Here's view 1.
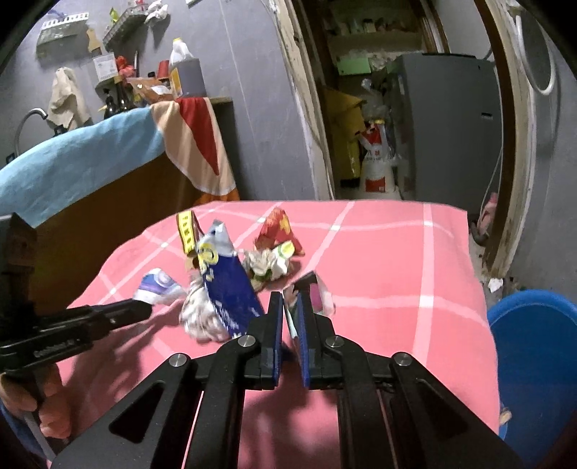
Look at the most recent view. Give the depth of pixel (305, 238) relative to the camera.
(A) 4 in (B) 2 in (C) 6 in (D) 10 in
D
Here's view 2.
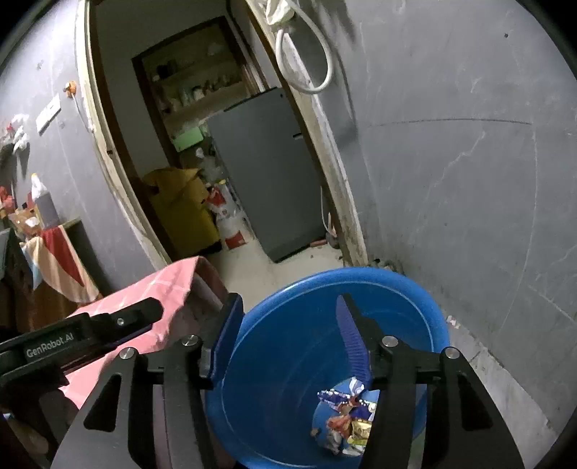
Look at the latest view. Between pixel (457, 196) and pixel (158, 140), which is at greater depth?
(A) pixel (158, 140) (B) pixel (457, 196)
A
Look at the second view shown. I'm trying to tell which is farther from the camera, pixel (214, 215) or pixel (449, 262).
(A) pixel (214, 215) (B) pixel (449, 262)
A
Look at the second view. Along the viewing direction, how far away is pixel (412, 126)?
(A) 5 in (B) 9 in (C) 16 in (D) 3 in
C
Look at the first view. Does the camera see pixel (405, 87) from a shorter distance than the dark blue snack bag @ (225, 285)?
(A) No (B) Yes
A
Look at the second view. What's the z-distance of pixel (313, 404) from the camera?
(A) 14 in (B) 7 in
A
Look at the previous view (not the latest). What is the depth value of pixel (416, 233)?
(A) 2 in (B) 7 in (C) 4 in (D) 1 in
B
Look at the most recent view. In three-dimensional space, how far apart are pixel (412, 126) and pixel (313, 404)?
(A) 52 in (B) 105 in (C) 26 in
C
